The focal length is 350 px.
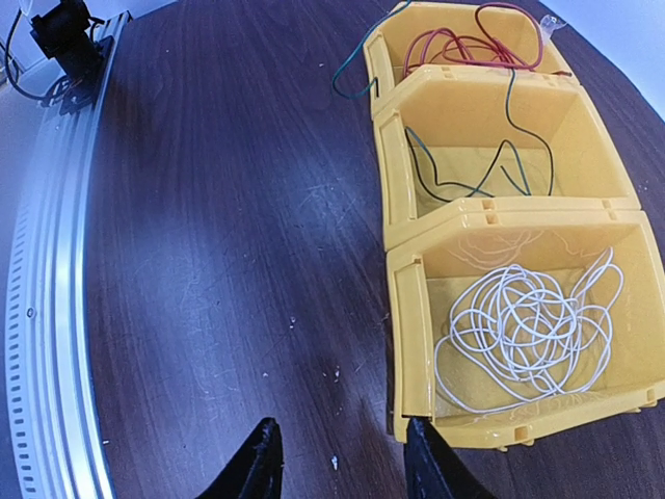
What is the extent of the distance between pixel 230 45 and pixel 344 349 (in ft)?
1.326

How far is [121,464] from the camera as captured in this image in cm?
20.2

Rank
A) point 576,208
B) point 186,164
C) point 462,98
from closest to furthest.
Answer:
point 576,208
point 462,98
point 186,164

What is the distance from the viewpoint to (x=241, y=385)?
227 millimetres

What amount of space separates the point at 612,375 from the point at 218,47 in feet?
1.804

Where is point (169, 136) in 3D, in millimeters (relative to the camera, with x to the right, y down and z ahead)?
(-179, -118, 334)

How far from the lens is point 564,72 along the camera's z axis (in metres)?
0.229

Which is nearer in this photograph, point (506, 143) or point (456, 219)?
point (456, 219)

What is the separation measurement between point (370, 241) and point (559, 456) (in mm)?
218

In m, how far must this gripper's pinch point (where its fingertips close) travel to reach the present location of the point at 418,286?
0.122

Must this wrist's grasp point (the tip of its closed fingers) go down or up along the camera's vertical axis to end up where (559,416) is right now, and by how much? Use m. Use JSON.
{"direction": "down", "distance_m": 0.027}

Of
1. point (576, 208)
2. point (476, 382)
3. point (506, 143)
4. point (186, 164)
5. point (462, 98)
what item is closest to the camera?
point (576, 208)

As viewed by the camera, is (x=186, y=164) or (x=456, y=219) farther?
(x=186, y=164)

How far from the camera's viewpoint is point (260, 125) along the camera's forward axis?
32.7 centimetres

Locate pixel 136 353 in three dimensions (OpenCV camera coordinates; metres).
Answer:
(-0.160, 0.085, 0.241)

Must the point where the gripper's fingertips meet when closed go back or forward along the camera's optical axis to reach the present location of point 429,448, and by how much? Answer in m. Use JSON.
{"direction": "back", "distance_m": 0.019}

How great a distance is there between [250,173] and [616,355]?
12.97 inches

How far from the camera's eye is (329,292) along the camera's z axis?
25.2cm

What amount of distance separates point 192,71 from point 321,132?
21.5 cm

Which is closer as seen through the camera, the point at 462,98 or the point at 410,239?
the point at 410,239

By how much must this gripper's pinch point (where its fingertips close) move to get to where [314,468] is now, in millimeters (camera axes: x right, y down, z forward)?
(-17, 91, 108)

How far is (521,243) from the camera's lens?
193 millimetres

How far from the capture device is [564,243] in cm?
19.4

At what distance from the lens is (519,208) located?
0.180 m

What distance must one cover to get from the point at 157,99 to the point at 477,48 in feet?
1.218

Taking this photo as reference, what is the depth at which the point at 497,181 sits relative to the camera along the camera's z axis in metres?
0.276

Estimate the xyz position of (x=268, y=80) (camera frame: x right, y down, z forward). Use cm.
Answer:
(-7.7, -18.4, 35.6)
